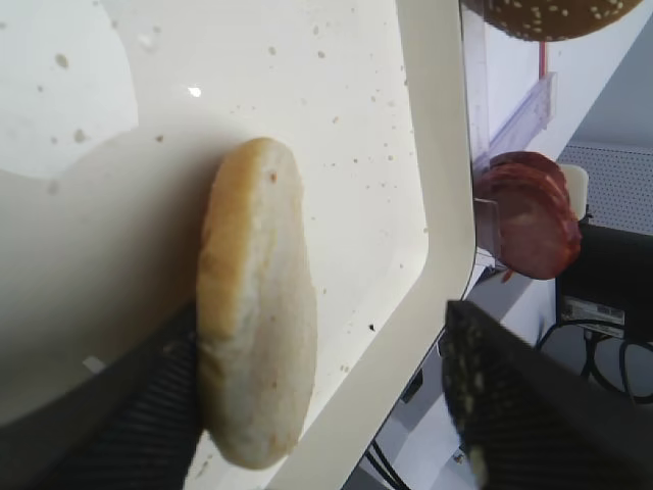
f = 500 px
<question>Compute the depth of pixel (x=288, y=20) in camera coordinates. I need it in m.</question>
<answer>approx. 0.161m</answer>
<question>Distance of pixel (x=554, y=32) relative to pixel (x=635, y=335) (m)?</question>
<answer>approx. 0.332m</answer>
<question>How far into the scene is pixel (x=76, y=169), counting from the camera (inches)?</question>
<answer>approx. 4.6in</answer>
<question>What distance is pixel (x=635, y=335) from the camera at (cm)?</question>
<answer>approx. 43.3cm</answer>
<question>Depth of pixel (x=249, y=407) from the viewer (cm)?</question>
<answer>approx. 10.9cm</answer>
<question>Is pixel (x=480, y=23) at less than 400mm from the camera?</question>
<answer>yes</answer>
